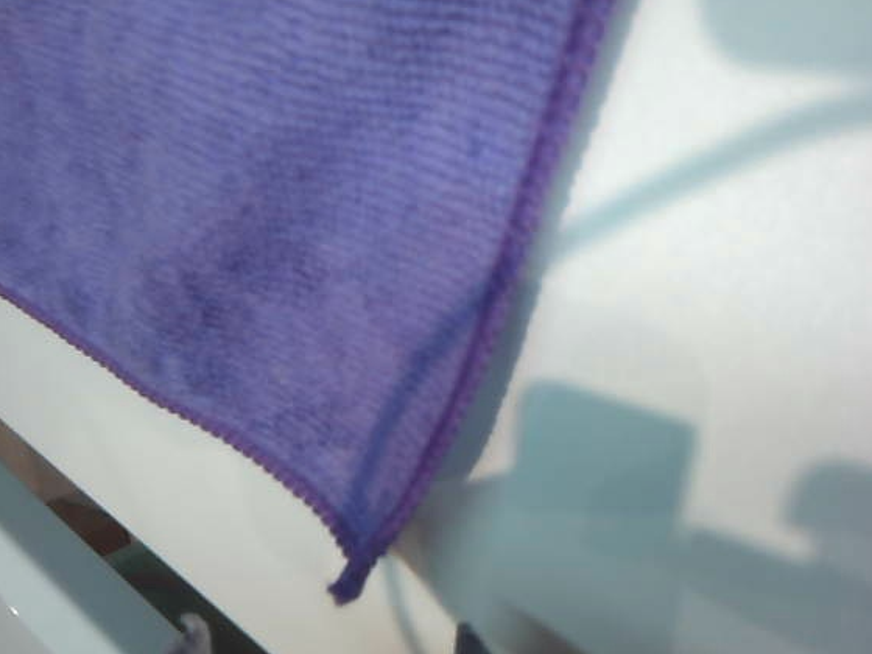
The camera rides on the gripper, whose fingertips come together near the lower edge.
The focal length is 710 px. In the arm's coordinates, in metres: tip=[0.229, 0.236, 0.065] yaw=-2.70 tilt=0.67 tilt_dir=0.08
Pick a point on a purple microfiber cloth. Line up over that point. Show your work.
Purple microfiber cloth: pixel (262, 193)
Going straight down, the gripper lands at: (470, 520)
Offset right in the picture ≈ -0.037 m
Offset up in the picture ≈ 0.053 m
Picture right, in the arm's axes = (cos(yaw), sin(yaw)) = (cos(-2.70), sin(-2.70)) = (-0.904, -0.427)
Picture up, in the arm's axes = (-sin(yaw), cos(yaw)) = (0.427, -0.904)
Move = offset right × picture right + offset up × picture up = -0.037 × (-0.904, -0.427) + 0.053 × (0.427, -0.904) = (0.056, -0.032) m
Target = tip + move = (0.229, 0.236) + (0.056, -0.032) = (0.285, 0.204) m
Length of the move = √(0.056² + (-0.032)²) = 0.064 m
Lined up before moving (within 0.02 m)? 0.064 ≥ 0.02, so no
